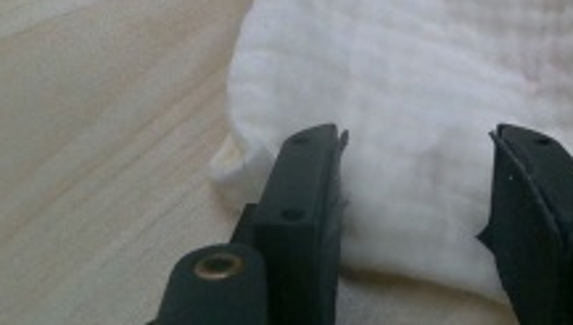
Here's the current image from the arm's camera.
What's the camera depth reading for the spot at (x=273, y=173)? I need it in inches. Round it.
Close to 3 in.

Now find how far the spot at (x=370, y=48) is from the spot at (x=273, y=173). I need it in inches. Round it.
That's roughly 2 in.

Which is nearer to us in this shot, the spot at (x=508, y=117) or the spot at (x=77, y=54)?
Looks like the spot at (x=508, y=117).

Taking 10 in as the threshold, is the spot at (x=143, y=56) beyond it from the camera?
no

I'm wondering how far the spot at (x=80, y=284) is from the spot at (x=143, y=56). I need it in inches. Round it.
Estimated: 2 in.

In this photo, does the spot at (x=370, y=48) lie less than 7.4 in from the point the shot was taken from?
yes

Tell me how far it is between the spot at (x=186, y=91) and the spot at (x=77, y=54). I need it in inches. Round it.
It comes to 1 in.

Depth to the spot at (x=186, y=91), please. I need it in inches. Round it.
Roughly 5 in.

